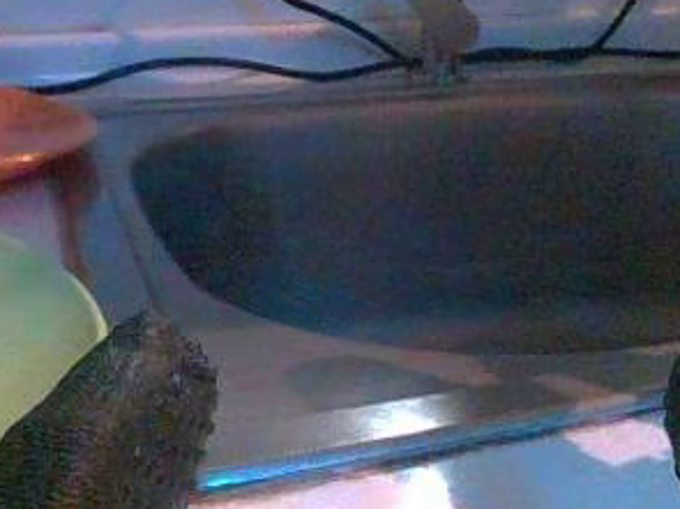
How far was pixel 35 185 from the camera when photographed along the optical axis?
0.397m

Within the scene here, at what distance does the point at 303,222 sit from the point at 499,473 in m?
0.382

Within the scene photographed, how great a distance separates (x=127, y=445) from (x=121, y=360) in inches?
0.45

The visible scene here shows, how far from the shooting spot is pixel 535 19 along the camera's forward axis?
680mm

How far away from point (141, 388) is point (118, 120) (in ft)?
1.469

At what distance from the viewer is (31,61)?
0.573 meters

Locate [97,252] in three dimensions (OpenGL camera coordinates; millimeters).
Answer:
(-85, 0, -327)

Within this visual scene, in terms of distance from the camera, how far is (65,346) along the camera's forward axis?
0.706 ft

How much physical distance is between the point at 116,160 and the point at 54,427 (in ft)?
1.254

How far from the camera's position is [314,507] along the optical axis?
17.7cm

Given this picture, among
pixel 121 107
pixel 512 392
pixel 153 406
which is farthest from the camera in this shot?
pixel 121 107

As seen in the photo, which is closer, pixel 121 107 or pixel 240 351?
pixel 240 351

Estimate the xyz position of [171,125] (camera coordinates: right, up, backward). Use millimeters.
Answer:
(-91, 68, -509)

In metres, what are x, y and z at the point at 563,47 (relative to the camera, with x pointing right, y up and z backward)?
(0.165, 0.151, -0.689)

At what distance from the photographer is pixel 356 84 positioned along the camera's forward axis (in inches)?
24.18

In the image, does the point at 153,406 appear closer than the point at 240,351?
Yes

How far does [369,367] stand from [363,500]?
2.40 inches

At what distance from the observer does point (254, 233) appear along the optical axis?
0.544m

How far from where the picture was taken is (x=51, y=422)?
0.075 metres

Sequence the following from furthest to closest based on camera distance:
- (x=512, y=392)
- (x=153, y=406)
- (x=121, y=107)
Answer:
1. (x=121, y=107)
2. (x=512, y=392)
3. (x=153, y=406)

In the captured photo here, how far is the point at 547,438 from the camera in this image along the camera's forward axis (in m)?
0.199

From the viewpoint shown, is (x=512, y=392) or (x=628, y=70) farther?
(x=628, y=70)

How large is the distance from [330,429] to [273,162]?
1.187ft
